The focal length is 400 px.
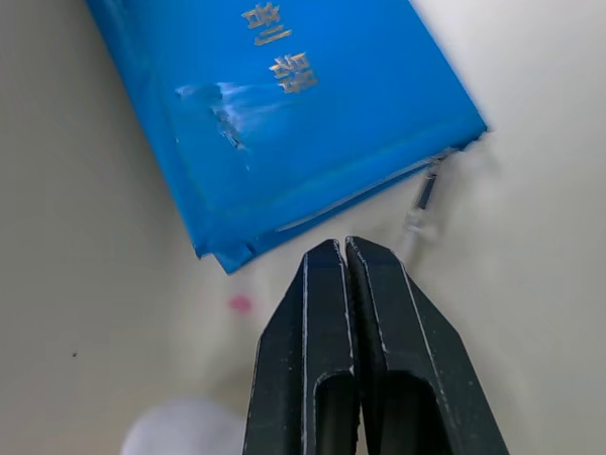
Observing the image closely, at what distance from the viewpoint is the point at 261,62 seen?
4.20 inches

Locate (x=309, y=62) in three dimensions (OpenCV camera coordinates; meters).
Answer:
(0.002, -0.045, 0.108)

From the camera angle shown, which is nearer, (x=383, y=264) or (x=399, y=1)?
(x=383, y=264)

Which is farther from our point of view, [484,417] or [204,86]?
[204,86]

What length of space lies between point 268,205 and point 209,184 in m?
0.015

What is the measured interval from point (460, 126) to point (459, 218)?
0.097 feet

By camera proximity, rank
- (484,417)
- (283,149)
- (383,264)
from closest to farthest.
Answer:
(484,417) → (383,264) → (283,149)

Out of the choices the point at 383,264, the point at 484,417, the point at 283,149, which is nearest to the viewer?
the point at 484,417

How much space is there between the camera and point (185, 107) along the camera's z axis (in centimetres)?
10.2

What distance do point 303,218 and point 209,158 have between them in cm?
2.8

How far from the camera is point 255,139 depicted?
0.101m

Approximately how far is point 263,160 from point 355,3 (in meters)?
0.056

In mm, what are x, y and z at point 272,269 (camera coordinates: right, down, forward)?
(-9, 12, 119)

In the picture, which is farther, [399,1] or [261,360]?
[399,1]

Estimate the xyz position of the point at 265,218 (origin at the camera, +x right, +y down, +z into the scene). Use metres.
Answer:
(-0.009, -0.002, 0.097)

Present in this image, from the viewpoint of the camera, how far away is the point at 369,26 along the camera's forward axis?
0.368 ft

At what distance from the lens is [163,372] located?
112 mm

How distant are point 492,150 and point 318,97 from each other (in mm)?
62

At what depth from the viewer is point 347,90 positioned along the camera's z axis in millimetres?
106

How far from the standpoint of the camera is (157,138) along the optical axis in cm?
10.2

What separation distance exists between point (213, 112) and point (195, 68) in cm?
1.4

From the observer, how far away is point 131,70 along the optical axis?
4.20 inches

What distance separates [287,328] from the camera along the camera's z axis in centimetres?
6.8
